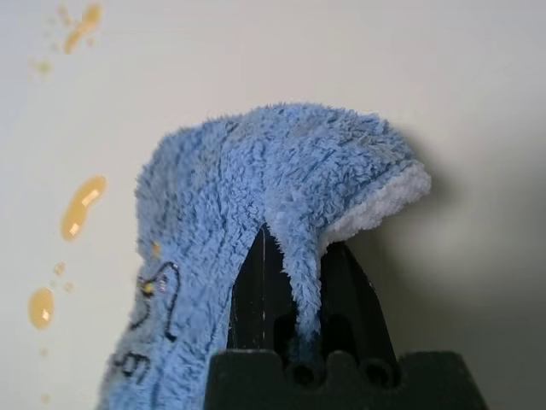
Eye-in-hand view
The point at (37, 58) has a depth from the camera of 23.9 cm.
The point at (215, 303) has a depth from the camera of 11.0 cm.
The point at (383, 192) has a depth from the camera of 10.0 cm.
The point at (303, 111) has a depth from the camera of 11.7 cm.
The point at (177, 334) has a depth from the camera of 11.0 cm.
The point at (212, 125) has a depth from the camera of 13.1 cm.
